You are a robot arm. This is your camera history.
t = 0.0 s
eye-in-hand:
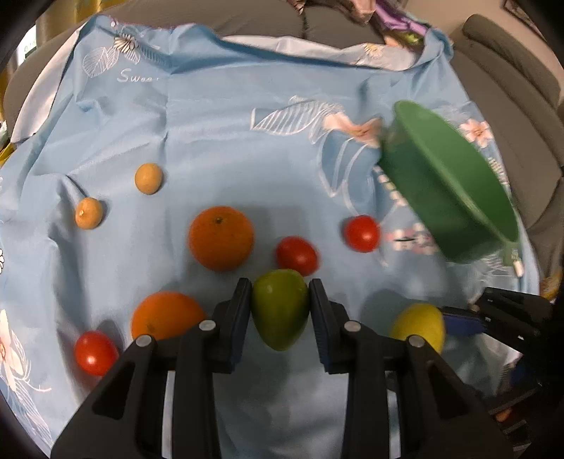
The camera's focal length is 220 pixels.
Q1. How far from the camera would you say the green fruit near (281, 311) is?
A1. 10.0 cm from the camera.

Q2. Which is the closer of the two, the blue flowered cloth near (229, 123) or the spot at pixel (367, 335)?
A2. The closer one is the spot at pixel (367, 335).

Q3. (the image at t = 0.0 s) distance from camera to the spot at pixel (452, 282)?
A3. It's 13.1 cm away.

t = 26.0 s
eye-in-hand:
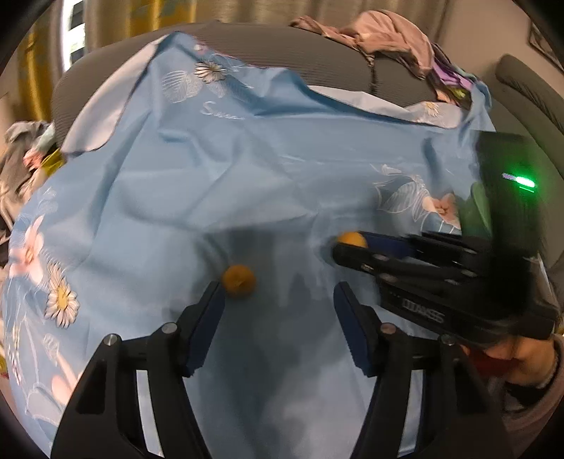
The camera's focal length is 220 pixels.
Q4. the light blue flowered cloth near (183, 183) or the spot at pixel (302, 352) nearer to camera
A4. The spot at pixel (302, 352) is the nearer one.

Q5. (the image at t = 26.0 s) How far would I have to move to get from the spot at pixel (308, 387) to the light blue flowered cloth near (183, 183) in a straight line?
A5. Around 23.9 cm, point to point.

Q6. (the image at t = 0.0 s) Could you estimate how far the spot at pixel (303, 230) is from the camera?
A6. Approximately 16.8 cm.

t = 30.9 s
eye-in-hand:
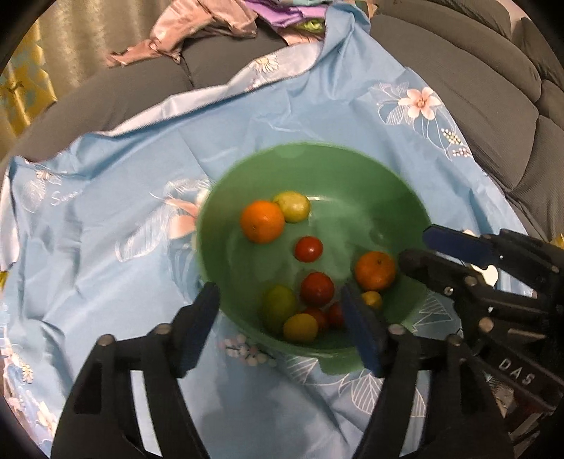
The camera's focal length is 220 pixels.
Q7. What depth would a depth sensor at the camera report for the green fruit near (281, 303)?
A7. That's 17.6 cm.

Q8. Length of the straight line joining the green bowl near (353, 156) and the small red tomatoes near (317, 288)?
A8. About 14.3 cm, straight-line.

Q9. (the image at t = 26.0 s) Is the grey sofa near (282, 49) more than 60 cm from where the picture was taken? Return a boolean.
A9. False

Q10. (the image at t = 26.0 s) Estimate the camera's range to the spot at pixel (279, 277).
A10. Around 18.7 cm.

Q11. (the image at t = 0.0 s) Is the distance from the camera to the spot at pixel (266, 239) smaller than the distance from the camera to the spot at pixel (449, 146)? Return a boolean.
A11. True

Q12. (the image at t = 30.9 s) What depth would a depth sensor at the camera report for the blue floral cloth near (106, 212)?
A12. Around 26.4 cm.

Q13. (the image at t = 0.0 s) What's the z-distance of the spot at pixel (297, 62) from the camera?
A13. 38.0 cm from the camera.

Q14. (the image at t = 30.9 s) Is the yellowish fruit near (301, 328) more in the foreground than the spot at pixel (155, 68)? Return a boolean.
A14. True

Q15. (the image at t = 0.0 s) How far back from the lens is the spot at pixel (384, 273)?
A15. It's about 15.6 cm away.

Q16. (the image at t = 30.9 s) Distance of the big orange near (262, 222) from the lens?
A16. About 21.4 cm.

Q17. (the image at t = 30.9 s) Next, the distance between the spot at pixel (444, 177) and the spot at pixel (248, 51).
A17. Approximately 51.9 cm.

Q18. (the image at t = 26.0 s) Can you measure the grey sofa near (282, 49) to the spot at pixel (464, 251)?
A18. Roughly 45.2 cm.

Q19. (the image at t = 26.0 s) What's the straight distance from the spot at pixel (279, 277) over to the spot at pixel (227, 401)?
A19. Somewhere around 11.3 cm.

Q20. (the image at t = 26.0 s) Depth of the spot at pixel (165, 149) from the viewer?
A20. Roughly 26.0 cm from the viewpoint.

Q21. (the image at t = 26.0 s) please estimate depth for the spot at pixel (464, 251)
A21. About 11.8 cm.

